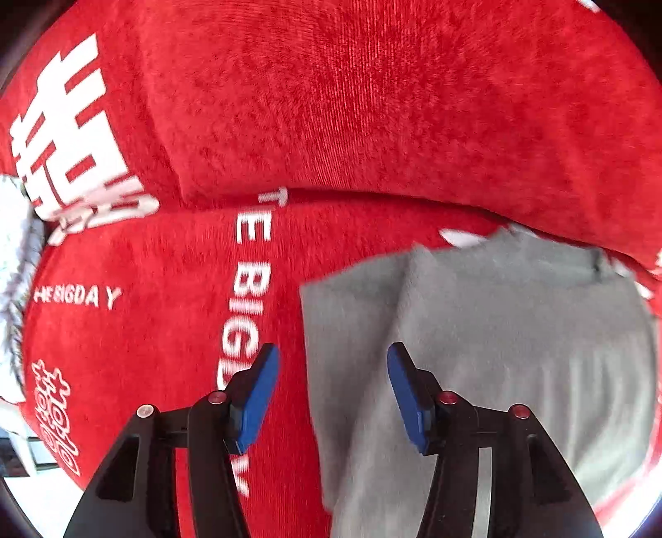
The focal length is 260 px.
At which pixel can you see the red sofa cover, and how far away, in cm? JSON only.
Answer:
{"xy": [372, 103], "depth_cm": 11.6}

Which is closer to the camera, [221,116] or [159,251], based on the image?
[221,116]

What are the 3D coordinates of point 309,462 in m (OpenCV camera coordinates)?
(-0.016, 0.127, 0.147)

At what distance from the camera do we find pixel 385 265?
186 mm

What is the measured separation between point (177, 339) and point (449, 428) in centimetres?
22.4

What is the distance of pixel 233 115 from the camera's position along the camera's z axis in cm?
13.5

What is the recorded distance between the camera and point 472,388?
14.5cm

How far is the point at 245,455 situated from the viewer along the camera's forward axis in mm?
152

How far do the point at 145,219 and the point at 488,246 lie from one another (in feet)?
1.201

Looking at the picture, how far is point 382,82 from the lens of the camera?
103 mm

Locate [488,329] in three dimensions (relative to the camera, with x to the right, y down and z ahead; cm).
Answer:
(11.7, 3.6, 16.3)

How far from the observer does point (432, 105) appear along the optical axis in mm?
108

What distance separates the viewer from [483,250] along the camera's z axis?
187 millimetres

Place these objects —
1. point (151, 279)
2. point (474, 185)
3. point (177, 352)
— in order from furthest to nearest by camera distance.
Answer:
point (151, 279) > point (177, 352) > point (474, 185)

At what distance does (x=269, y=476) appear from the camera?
0.475 feet

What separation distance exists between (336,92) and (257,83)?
0.159ft

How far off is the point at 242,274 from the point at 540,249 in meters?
0.276

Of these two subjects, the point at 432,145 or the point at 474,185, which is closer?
the point at 432,145
